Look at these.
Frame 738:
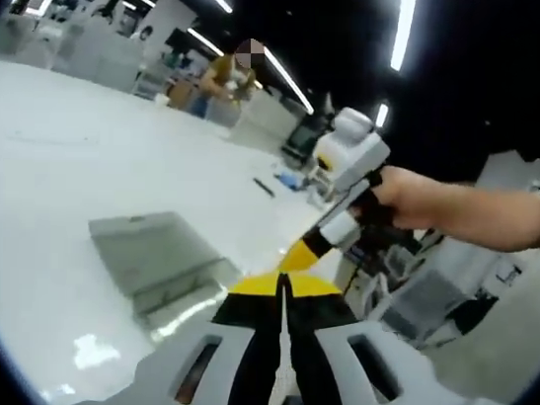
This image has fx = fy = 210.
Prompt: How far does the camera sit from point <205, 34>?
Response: 342cm

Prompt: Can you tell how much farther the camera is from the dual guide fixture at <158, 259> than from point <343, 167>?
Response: 4cm

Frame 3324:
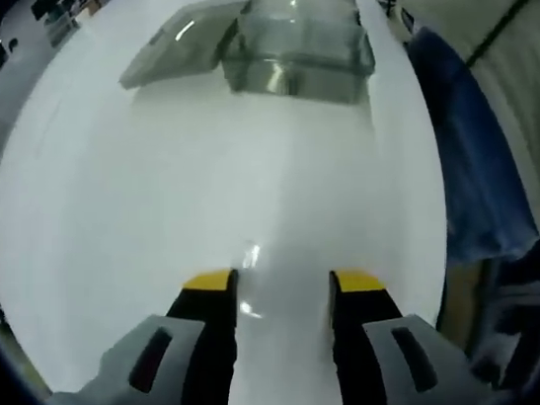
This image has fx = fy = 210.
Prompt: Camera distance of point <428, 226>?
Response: 13cm

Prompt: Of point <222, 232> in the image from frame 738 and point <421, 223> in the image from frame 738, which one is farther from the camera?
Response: point <222, 232> in the image from frame 738

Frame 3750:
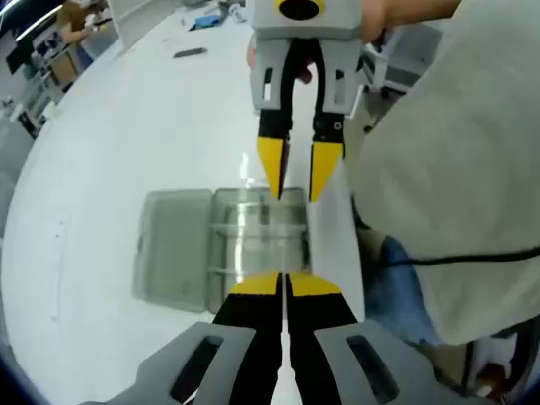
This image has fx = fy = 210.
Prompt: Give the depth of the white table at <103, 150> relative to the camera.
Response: 37cm

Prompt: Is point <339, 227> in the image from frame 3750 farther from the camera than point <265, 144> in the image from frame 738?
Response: no

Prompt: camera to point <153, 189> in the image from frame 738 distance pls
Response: 39cm

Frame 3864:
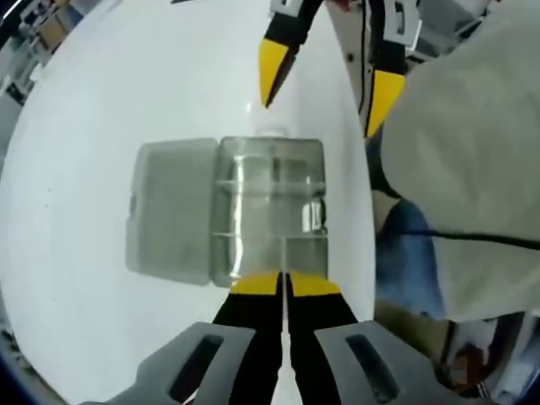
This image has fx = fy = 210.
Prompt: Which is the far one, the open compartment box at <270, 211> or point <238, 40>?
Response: point <238, 40>

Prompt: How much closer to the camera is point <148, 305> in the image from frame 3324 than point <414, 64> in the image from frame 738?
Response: 182cm

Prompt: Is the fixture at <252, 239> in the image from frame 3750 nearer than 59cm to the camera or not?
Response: yes

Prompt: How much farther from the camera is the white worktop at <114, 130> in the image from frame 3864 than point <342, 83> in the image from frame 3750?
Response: 15cm

